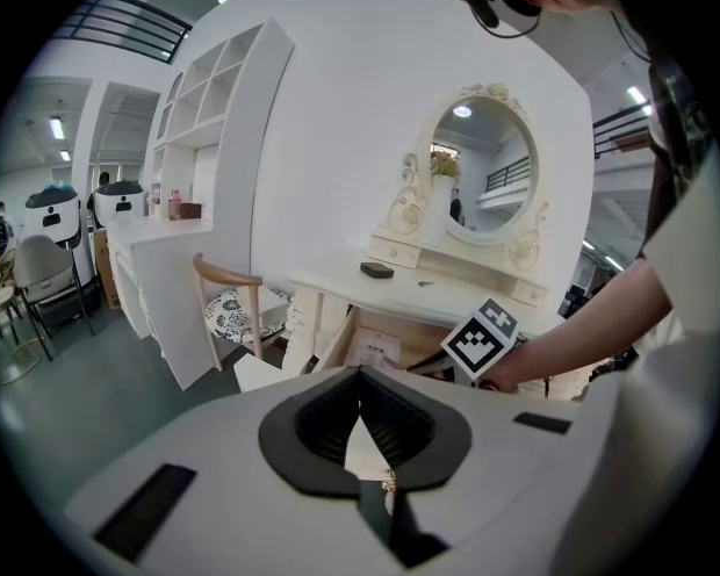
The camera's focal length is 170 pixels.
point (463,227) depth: 59.5 centimeters
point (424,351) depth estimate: 40.6 centimeters
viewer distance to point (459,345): 19.6 centimeters
